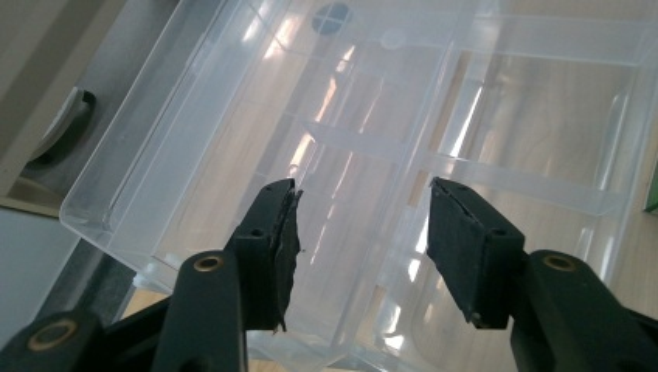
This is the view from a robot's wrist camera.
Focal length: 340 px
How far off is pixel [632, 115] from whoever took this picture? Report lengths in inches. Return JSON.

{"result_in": 10.5}

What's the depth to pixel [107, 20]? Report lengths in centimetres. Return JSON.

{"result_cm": 110.7}

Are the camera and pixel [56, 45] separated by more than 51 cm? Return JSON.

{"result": true}

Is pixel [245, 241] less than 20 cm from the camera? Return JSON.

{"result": true}

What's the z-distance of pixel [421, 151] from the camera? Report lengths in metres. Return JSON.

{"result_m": 0.318}

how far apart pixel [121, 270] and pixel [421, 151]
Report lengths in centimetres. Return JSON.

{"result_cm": 124.3}

